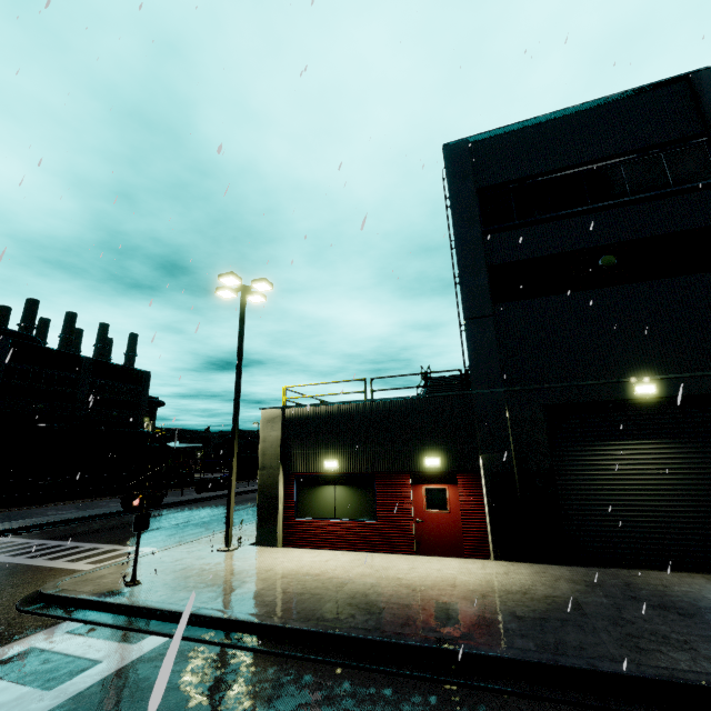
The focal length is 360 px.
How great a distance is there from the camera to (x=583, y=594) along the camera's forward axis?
7648mm

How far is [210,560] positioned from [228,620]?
4767 mm

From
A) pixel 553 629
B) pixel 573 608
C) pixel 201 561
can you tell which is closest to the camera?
pixel 553 629

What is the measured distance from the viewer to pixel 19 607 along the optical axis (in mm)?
8367

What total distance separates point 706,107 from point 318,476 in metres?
17.6

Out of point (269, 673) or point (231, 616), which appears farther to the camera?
point (231, 616)

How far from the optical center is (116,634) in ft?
23.1

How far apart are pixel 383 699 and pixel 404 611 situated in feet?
7.32

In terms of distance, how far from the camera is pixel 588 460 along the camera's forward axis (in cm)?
1053

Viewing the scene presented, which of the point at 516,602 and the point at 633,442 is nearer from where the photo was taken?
the point at 516,602

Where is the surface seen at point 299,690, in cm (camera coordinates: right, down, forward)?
(-82, 489, 520)

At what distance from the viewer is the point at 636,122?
12.2 meters

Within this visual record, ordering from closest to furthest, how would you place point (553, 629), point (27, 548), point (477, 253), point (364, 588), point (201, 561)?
point (553, 629) → point (364, 588) → point (201, 561) → point (477, 253) → point (27, 548)

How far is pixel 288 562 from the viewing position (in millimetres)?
10617

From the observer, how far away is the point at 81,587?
9016 millimetres

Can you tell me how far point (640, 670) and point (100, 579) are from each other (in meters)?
11.9

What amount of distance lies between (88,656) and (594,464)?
1265 centimetres

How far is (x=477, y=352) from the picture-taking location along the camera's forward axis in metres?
11.8

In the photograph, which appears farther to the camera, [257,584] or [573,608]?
[257,584]

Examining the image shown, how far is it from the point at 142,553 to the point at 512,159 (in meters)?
19.3

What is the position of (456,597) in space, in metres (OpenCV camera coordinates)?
(2.18, 5.25, 7.72)

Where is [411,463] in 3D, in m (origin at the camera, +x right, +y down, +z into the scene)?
(1.87, 3.61, 11.84)

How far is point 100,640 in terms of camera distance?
22.4 feet
